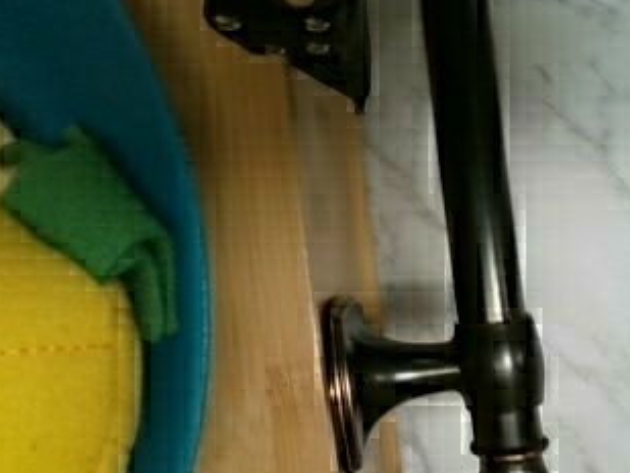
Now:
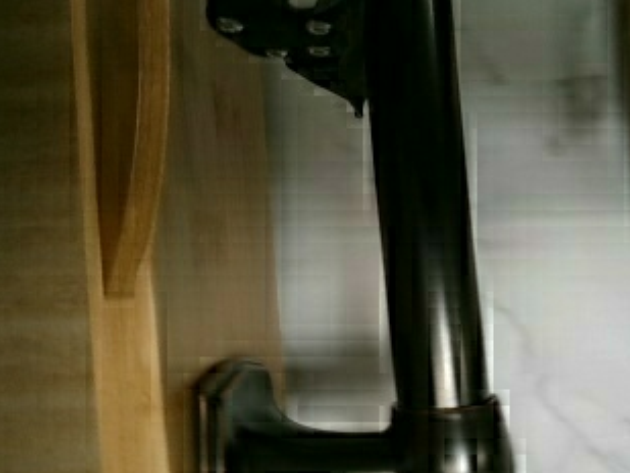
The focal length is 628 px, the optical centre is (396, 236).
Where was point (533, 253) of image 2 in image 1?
out of view
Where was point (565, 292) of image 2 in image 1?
out of view
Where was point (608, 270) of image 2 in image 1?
out of view
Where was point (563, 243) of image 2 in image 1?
out of view
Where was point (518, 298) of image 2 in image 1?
out of view
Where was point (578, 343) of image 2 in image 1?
out of view
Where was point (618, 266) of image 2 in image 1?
out of view
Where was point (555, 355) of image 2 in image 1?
out of view
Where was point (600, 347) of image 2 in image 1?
out of view
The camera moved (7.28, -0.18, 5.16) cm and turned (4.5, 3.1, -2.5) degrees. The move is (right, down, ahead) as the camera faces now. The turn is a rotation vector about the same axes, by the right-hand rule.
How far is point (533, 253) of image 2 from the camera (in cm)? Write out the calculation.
In image 1: out of view, so can't triangulate
Depth ≈ 22.8 cm
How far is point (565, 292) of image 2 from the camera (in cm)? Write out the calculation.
In image 1: out of view, so can't triangulate
Depth ≈ 22.6 cm
